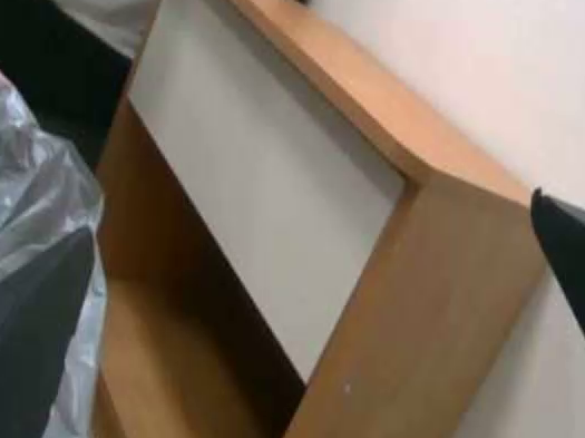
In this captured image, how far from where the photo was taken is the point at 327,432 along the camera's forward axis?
1.628ft

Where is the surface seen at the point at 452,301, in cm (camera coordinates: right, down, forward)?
(15.9, 6.1, 55.0)

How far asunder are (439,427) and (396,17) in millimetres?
448

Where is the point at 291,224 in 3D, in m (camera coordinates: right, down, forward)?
(-0.002, 0.003, 0.505)

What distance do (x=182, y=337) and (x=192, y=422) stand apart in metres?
0.122

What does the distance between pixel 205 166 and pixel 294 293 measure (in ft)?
0.554

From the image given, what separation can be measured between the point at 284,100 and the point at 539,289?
38.9 cm

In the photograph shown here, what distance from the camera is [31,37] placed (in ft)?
2.045

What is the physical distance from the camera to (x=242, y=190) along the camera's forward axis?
1.834 feet

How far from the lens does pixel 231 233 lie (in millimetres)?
567

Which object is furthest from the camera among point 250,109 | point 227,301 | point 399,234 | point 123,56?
point 227,301

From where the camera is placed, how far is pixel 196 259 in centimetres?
86.1

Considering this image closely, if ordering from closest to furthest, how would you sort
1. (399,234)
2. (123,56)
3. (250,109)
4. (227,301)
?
(399,234), (250,109), (123,56), (227,301)

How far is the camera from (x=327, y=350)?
1.510 feet

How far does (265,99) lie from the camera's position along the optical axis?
535mm

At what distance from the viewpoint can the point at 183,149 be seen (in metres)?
0.622

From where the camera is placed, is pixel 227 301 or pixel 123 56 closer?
pixel 123 56

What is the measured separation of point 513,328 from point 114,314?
0.527m

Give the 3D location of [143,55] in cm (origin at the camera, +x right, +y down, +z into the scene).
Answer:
(-19.0, -15.6, 66.7)

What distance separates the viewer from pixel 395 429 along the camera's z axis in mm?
613

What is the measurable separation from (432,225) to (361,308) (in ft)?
0.254

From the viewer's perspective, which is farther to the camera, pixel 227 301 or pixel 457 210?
pixel 227 301
